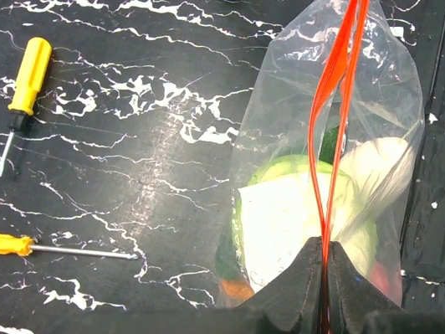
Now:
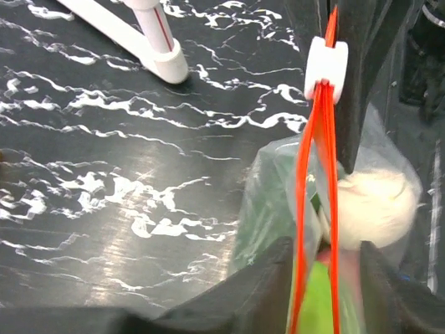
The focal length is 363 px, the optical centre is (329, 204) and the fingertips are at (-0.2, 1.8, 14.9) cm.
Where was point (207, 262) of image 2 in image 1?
[249, 171]
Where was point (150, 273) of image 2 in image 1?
[197, 177]
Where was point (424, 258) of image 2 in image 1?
out of view
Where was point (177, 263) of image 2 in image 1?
[222, 170]
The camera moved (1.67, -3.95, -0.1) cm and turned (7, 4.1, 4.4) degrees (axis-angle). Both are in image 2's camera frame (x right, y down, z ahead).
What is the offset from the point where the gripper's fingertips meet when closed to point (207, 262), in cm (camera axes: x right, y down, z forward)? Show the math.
Match in image 1: (249, 171)
Lens distortion: small
Corrected for the turn = (249, 171) rotated by (-7, -4.1, -4.4) degrees = (221, 223)
Disparity in y = 223 - 262 = -39 px
Pixels from centre = 223 - 204 = 19 px
Depth = (focal length * move down - pixels from centre * move ahead) / disparity = (363 * (-3.95) - 19 * (-0.1)) / (-39) = (-1433.85 - (-1.9)) / (-39) = -1431.95 / (-39) = 36.7 cm
Right of the camera ≈ -12.5 cm
Down from the camera ≈ 5.9 cm
Offset = (right, down, depth) - fingertips = (-12.5, 5.9, 36.7) - (-0.2, 1.8, 14.9) = (-12.3, 4.1, 21.8) cm
If I closed now, would that point be between the fingertips? no
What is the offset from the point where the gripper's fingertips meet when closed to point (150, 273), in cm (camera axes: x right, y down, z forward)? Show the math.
Match in image 1: (197, 177)
Lens distortion: small
Corrected for the turn = (197, 177) rotated by (-7, -4.1, -4.4) degrees = (167, 233)
Disparity in y = 233 - 273 = -40 px
Pixels from centre = 233 - 204 = 29 px
Depth = (focal length * move down - pixels from centre * move ahead) / disparity = (363 * (-3.95) - 29 * (-0.1)) / (-40) = (-1433.85 - (-2.9)) / (-40) = -1430.95 / (-40) = 35.8 cm
Right of the camera ≈ -17.8 cm
Down from the camera ≈ 6.9 cm
Offset = (right, down, depth) - fingertips = (-17.8, 6.9, 35.8) - (-0.2, 1.8, 14.9) = (-17.6, 5.1, 20.9) cm
If I closed now, would that point be between the fingertips? no
